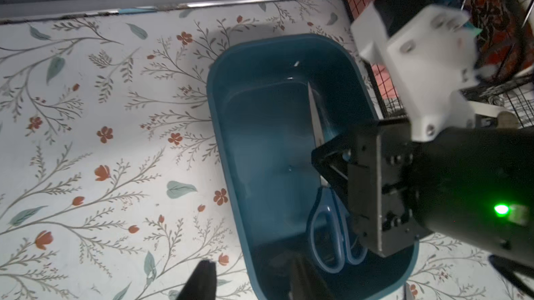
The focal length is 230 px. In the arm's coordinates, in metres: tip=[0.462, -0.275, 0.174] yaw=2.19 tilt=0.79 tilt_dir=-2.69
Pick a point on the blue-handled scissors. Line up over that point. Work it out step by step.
Blue-handled scissors: pixel (328, 205)
Going straight down, the gripper lands at: (227, 239)
Error right in the picture ≈ 0.089 m
Error up in the picture ≈ 0.031 m
Picture right, in the arm's axes = (cos(yaw), sin(yaw)) = (cos(2.19), sin(2.19)) = (-0.580, 0.814)
Picture up, in the arm's axes = (-sin(yaw), cos(yaw)) = (-0.814, -0.580)
Move = error right × picture right + error up × picture up = 0.089 × (-0.580, 0.814) + 0.031 × (-0.814, -0.580) = (-0.077, 0.054) m
New position = tip + move = (0.462, -0.275) + (-0.077, 0.054) = (0.385, -0.221) m
Length of the move = √((-0.077)² + 0.054²) = 0.094 m
Lined up before the move (within 0.02 m)? 0.094 ≥ 0.02, so no
